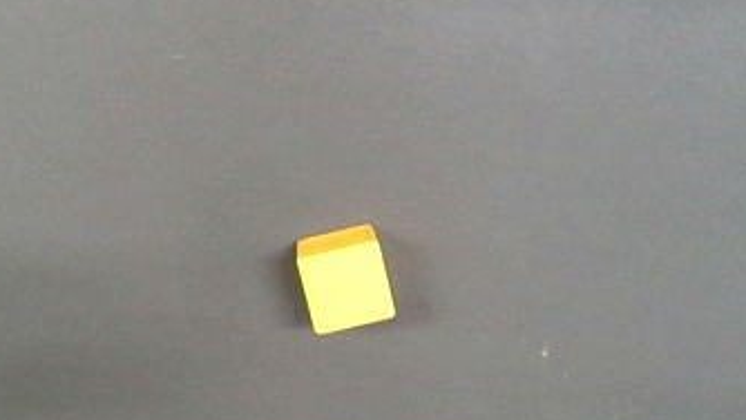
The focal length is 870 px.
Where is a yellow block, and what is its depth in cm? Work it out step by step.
Pixel: (338, 264)
Opposite edges: (333, 233), (355, 324)
Size in pixels = √((355 − 333)² + (324 − 233)²) = 94 px
Actual size ≈ 5.8 cm
Depth = focal length × actual size / size in pixels = 870 × 5.8 / 94 = 53.7 cm
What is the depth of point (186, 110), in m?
0.55
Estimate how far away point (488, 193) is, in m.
0.56
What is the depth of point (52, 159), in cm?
56.0
